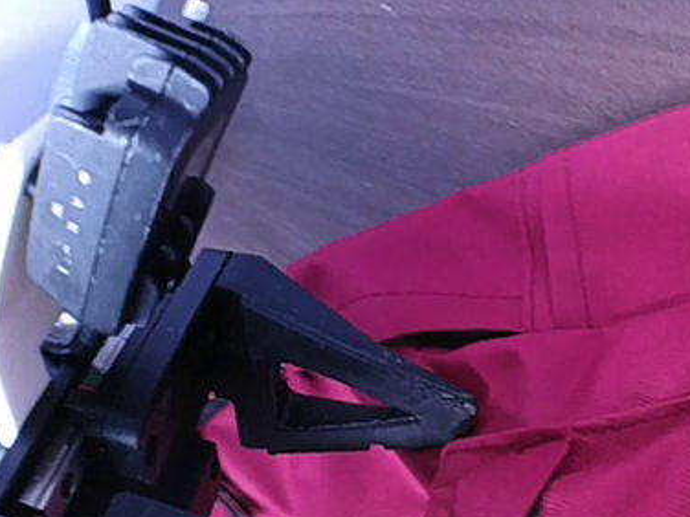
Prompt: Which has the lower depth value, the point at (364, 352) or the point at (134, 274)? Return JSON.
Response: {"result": "point at (134, 274)"}

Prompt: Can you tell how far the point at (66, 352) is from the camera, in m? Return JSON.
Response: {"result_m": 0.137}

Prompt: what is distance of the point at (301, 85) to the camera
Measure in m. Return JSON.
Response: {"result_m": 0.321}

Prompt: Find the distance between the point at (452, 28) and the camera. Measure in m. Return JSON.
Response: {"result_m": 0.257}

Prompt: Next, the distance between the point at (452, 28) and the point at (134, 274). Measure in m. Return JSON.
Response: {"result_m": 0.203}

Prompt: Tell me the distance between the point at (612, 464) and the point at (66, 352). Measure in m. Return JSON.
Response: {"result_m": 0.128}

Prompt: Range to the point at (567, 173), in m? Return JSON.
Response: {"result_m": 0.185}

